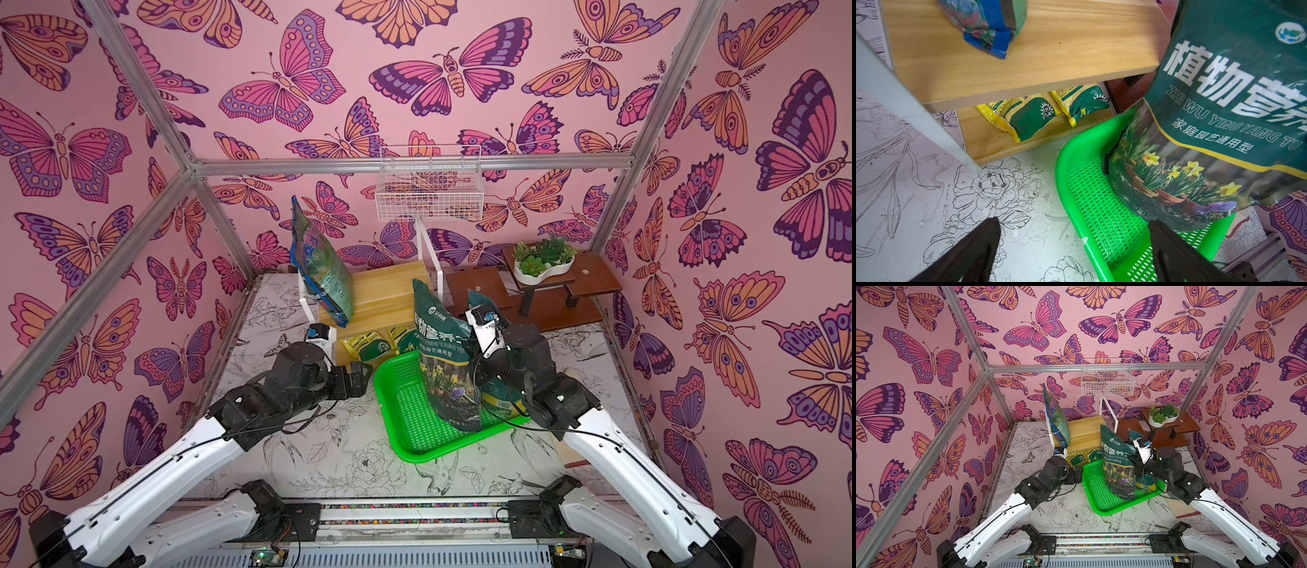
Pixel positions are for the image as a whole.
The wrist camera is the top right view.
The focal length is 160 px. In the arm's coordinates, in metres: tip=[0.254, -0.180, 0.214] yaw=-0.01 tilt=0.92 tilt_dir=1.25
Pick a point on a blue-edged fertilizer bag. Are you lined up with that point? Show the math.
Blue-edged fertilizer bag: at (987, 22)
Where the gripper would land if lowered straight down: (1029, 215)
Offset right in the image: about -0.065 m
Offset up in the image: about 0.108 m
Image right, in the arm's axes = (cos(yaw), sin(yaw)) = (cos(-0.01), sin(-0.01)) = (1.000, -0.010)
Image up, in the arm's axes = (-sin(yaw), cos(yaw)) = (0.010, 1.000)
Move = offset right * image right + offset up * image up = -0.065 * (1.000, -0.010) + 0.108 * (0.010, 1.000) = (-0.064, 0.109) m
Target = tip + move = (0.254, -0.180) + (-0.064, 0.109) = (0.190, -0.071) m
Distance to move = sqrt((-0.064)^2 + 0.109^2) = 0.126 m
Lined up (within 0.02 m)? 0.126 >= 0.02, so no
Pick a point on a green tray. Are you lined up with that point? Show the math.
Green tray: at (1063, 175)
Where the gripper would land if lowered straight down: (1029, 215)
Offset right in the image: about 0.026 m
Offset up in the image: about 0.050 m
Image right, in the arm's axes = (cos(yaw), sin(yaw)) = (cos(-0.01), sin(-0.01)) = (1.000, -0.010)
Image up, in the arm's axes = (-sin(yaw), cos(yaw)) = (0.010, 1.000)
Move = offset right * image right + offset up * image up = 0.026 * (1.000, -0.010) + 0.050 * (0.010, 1.000) = (0.026, 0.050) m
Target = tip + move = (0.254, -0.180) + (0.026, 0.050) = (0.280, -0.130) m
Distance to move = sqrt(0.026^2 + 0.050^2) = 0.056 m
Lined up (within 0.02 m)? 0.056 >= 0.02, so no
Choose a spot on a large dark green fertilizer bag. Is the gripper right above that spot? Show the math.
Large dark green fertilizer bag: at (1221, 97)
Where the gripper would land if lowered straight down: (1029, 215)
Offset right in the image: about 0.125 m
Offset up in the image: about 0.094 m
Image right, in the arm's axes = (cos(yaw), sin(yaw)) = (cos(-0.01), sin(-0.01)) = (1.000, -0.010)
Image up, in the arm's axes = (-sin(yaw), cos(yaw)) = (0.010, 1.000)
Move = offset right * image right + offset up * image up = 0.125 * (1.000, -0.010) + 0.094 * (0.010, 1.000) = (0.126, 0.093) m
Target = tip + move = (0.254, -0.180) + (0.126, 0.093) = (0.380, -0.087) m
Distance to move = sqrt(0.126^2 + 0.093^2) = 0.157 m
Lined up (within 0.02 m)? 0.157 >= 0.02, so no
